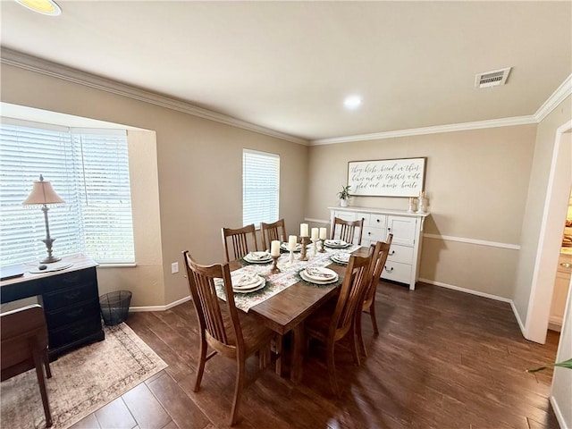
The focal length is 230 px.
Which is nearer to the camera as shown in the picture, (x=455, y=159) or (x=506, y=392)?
(x=506, y=392)

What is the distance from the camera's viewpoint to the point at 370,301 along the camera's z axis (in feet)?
7.05

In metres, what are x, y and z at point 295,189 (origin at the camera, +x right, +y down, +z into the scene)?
(0.19, -0.51, 4.56)

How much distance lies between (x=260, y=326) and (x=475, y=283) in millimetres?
3318

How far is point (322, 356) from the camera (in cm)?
204

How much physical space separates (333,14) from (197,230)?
2.58 metres

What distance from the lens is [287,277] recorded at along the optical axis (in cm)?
191

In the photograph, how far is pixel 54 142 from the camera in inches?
88.4

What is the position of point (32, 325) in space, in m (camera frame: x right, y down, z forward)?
(-1.44, 0.63, 1.30)

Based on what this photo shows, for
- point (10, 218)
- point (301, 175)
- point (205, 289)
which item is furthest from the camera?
point (301, 175)

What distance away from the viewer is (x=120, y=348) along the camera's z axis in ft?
6.79

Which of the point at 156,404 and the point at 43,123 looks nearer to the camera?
the point at 156,404

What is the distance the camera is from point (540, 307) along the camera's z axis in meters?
2.24

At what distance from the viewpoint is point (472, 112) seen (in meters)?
2.69

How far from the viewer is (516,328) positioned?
2.49 meters

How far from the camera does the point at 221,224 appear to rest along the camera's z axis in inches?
128

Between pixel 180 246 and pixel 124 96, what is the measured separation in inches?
65.7

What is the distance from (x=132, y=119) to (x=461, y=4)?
2.68 metres

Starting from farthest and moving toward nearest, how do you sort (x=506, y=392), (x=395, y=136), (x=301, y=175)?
1. (x=301, y=175)
2. (x=395, y=136)
3. (x=506, y=392)

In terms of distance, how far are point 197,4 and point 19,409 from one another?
106 inches

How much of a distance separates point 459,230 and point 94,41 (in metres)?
4.44

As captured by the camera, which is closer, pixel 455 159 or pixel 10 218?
pixel 10 218

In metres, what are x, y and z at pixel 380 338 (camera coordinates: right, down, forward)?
(0.94, 1.24, 2.29)
